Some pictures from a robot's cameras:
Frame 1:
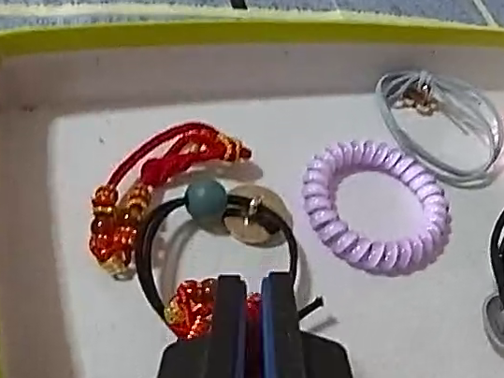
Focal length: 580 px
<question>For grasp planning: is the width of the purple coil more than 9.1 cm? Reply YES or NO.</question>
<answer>NO</answer>
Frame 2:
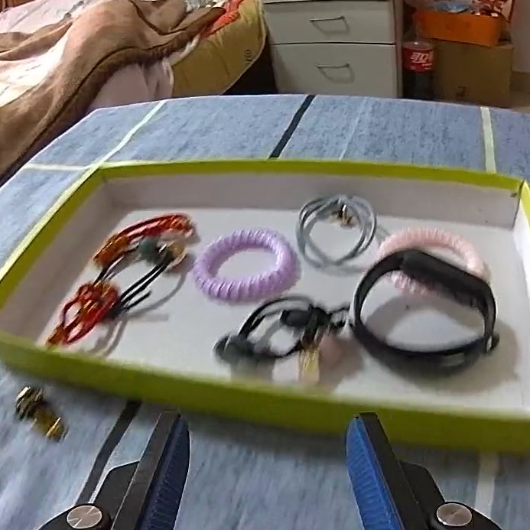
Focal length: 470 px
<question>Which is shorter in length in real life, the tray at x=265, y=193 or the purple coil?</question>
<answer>The purple coil</answer>
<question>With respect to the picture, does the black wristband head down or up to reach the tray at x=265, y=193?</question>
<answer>Up</answer>
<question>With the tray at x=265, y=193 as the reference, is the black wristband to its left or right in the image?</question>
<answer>Right</answer>
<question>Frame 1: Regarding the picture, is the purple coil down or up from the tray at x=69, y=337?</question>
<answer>Up</answer>
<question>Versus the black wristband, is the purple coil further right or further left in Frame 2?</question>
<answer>Left</answer>
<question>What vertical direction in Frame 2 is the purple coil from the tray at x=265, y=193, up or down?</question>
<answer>Down</answer>
